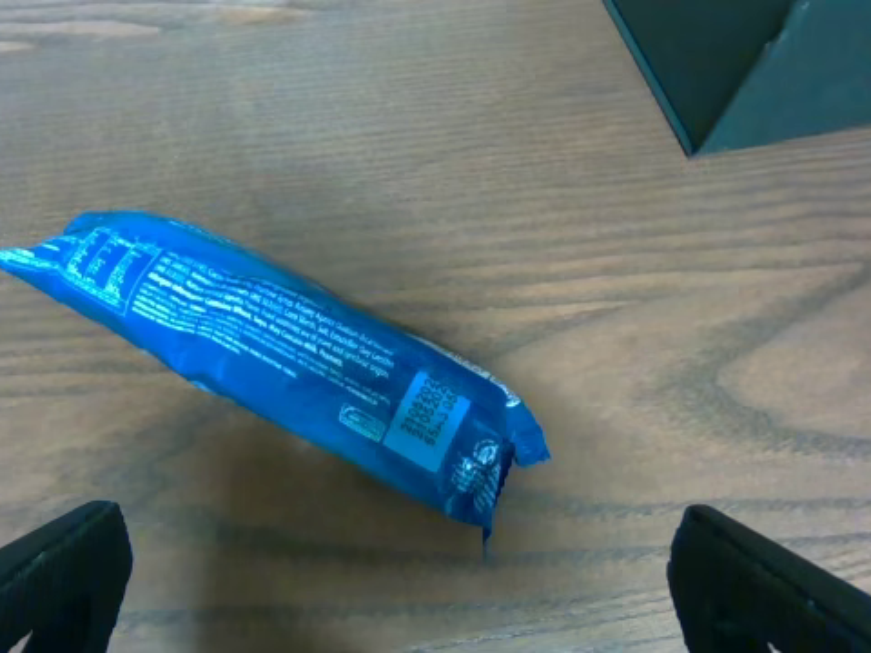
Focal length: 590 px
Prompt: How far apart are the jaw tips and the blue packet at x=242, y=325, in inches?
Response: 3.9 in

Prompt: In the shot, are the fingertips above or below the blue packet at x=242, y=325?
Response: below

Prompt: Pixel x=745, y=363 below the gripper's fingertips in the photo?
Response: no

